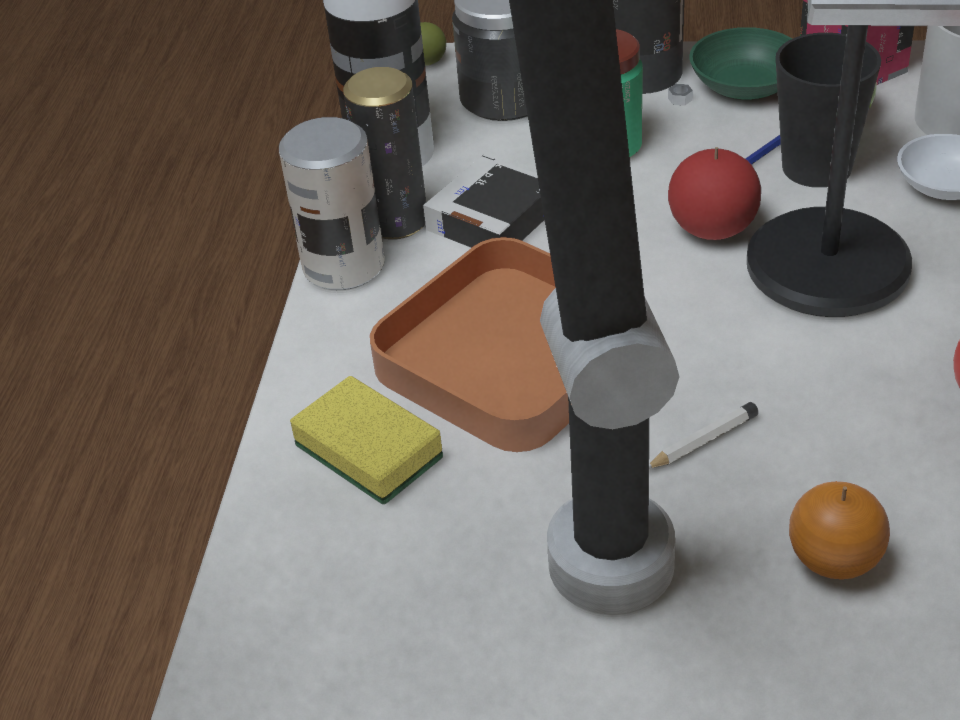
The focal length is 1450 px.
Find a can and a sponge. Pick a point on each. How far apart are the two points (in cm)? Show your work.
Can: at (332, 202), depth ~ 107.7 cm
Sponge: at (367, 439), depth ~ 97.6 cm
Gap across the image ~ 17.4 cm
Depth gap = 107.7 - 97.6 = 10.1 cm
Straight-line distance = sqrt(gap across the image**2 + depth gap**2) = sqrt(17.4**2 + 10.1**2) = 20.1 cm
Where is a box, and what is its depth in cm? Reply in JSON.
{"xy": [486, 204], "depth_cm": 116.3}
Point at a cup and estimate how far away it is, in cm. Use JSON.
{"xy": [817, 103], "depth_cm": 112.9}
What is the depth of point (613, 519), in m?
0.85
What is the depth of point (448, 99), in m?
1.33
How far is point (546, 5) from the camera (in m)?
0.62
